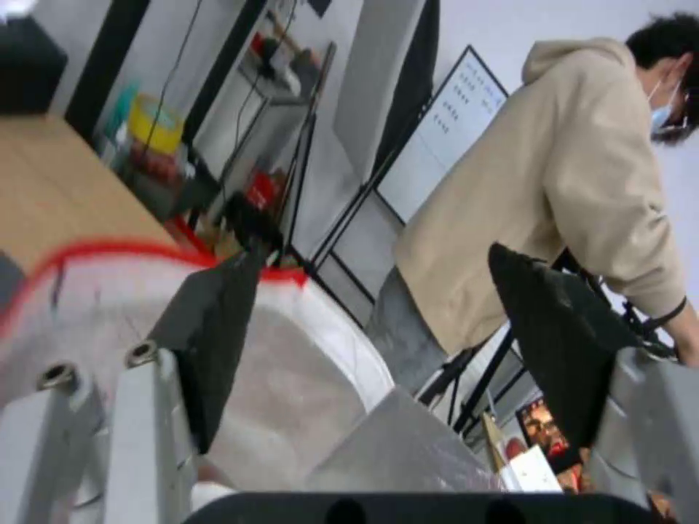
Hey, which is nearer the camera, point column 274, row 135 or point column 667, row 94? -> It looks like point column 667, row 94 is nearer.
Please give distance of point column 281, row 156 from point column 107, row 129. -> Estimated: 1.75 m.
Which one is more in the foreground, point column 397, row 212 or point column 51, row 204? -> Point column 51, row 204 is in front.
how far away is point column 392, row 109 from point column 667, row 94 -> Close to 0.83 m.
